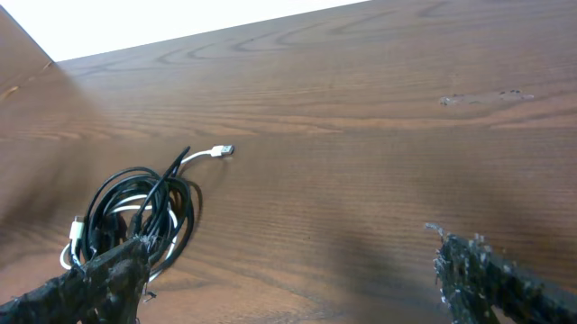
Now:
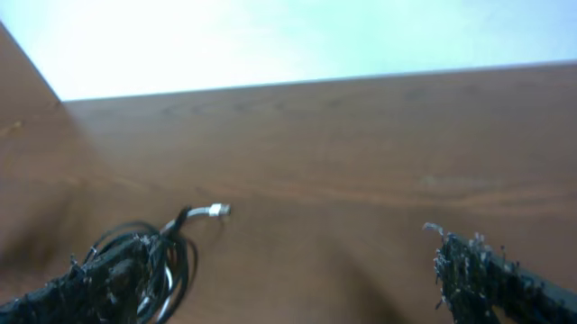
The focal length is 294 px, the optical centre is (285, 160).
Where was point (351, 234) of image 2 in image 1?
[361, 162]
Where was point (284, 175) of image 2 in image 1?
[287, 109]
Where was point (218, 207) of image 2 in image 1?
[220, 148]
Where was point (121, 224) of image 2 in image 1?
[123, 173]
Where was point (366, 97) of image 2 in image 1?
[374, 22]
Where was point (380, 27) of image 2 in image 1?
out of view
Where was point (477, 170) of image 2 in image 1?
[502, 85]
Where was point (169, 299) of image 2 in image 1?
[177, 238]
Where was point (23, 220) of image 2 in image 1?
[28, 177]
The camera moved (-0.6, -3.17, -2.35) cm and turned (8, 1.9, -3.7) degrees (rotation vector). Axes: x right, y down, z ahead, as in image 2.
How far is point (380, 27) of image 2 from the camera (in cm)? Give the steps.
Same point in image 1: out of view, so can't triangulate
Estimated depth ≈ 52.6 cm
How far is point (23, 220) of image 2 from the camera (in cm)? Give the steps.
Same point in image 1: (28, 177)
Lens distortion: small
Corrected for the turn = (28, 177) rotated by (-8, -1.9, 3.7) degrees = (4, 202)
Shift in x = 4 − 23 = -19 px
Pixels from centre = 4 − 285 = -281 px
Depth = (focal length × move right − pixels from centre × move ahead) / shift = (294 × (-0.6) − (-281) × (-2.35)) / (-19) = (-176.4 − 660.35) / (-19) = -836.75 / (-19) = 44.0 cm
